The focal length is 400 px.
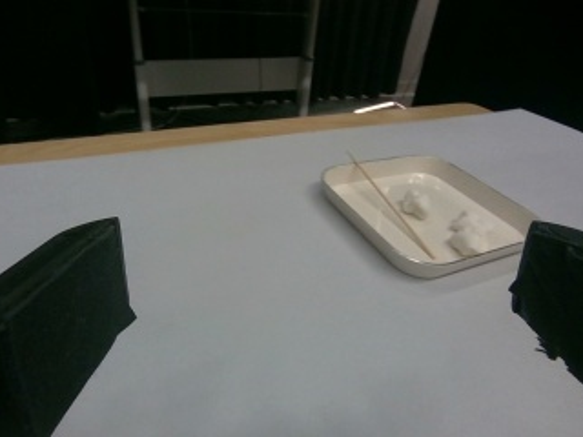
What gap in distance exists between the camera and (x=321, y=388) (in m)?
0.20

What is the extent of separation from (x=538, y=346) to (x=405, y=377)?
0.09m

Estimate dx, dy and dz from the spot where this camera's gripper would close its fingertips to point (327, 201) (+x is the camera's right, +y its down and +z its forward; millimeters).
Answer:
(24, -22, 246)

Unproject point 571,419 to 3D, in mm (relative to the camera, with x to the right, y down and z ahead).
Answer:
(144, 104, 207)

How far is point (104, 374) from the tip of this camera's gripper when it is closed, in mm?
153

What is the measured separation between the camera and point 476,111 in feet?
2.17

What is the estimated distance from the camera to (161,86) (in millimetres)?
1638

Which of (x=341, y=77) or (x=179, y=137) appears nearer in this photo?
(x=179, y=137)

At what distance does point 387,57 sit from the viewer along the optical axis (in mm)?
2309

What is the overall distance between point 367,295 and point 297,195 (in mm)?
129

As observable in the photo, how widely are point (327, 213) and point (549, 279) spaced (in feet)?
0.87

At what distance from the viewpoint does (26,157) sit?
0.41 meters

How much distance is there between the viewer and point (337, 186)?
378 millimetres

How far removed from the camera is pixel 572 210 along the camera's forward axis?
0.39 meters

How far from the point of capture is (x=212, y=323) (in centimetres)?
23.3

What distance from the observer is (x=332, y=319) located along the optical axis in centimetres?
24.4

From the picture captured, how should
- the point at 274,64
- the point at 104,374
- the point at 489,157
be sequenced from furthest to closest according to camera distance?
the point at 274,64, the point at 489,157, the point at 104,374

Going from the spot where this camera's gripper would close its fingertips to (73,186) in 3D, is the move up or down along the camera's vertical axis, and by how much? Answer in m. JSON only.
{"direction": "up", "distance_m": 0.034}

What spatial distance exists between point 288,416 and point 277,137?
1.102ft

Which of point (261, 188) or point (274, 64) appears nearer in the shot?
point (261, 188)

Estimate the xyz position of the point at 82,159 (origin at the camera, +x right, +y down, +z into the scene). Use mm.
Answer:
(-206, -58, 381)

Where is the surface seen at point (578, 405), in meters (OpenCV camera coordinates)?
(0.154, 0.100, 0.215)

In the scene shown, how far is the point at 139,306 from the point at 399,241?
200 mm

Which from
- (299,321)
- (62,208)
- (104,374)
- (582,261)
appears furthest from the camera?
(62,208)

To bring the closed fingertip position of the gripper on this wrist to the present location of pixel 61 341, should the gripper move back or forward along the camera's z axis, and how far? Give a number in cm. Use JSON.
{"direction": "back", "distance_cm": 4.8}

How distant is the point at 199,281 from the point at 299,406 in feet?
0.34

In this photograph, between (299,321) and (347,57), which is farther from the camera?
(347,57)
